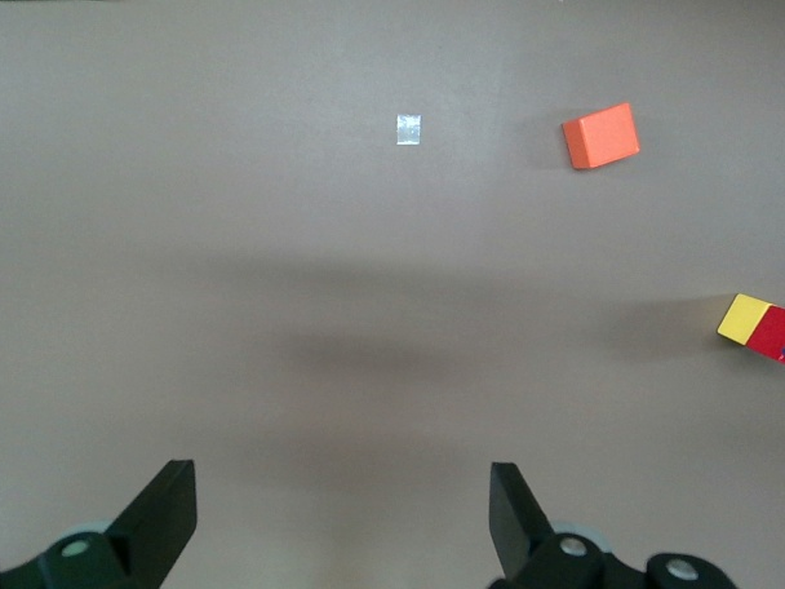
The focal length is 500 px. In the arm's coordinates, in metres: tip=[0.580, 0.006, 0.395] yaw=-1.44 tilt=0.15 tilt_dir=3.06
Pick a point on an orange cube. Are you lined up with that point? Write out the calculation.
Orange cube: at (599, 136)
Where the gripper would land: (378, 255)
Error right in the picture ≈ 0.218 m
Error up in the picture ≈ 0.122 m
Picture right, in the arm's axes = (cos(yaw), sin(yaw)) = (cos(-1.44), sin(-1.44)) = (0.130, -0.991)
Picture up, in the arm's axes = (-sin(yaw), cos(yaw)) = (0.991, 0.130)
Move = error right * picture right + error up * picture up = 0.218 * (0.130, -0.991) + 0.122 * (0.991, 0.130) = (0.149, -0.200) m
New position = tip + move = (0.580, 0.006) + (0.149, -0.200) = (0.729, -0.194) m
Length of the move = sqrt(0.149^2 + (-0.200)^2) = 0.249 m
Lined up (within 0.02 m)? 0.249 >= 0.02, so no
